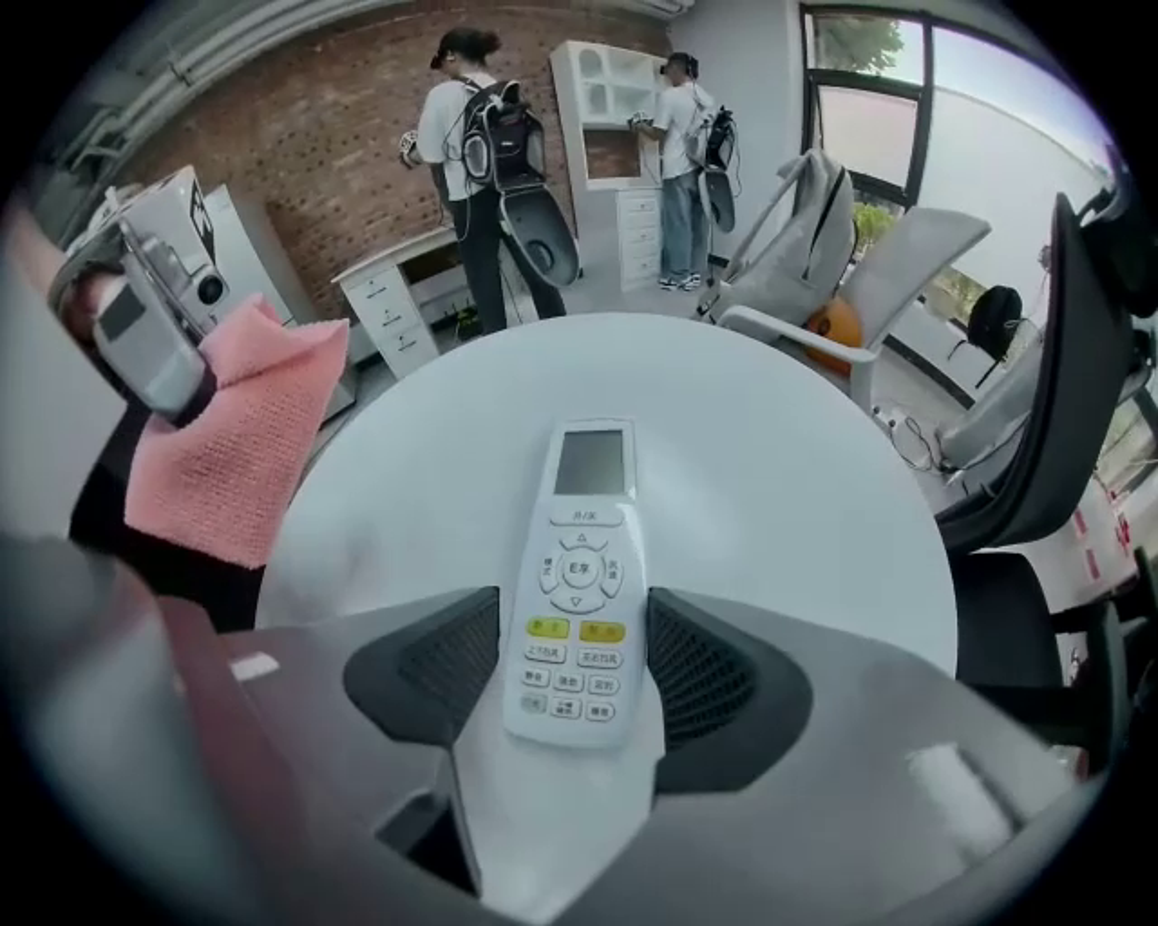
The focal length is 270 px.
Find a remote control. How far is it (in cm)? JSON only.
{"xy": [572, 680], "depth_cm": 7.6}
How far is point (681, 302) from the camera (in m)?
1.759
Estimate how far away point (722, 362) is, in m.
0.197
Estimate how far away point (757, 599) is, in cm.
10.2
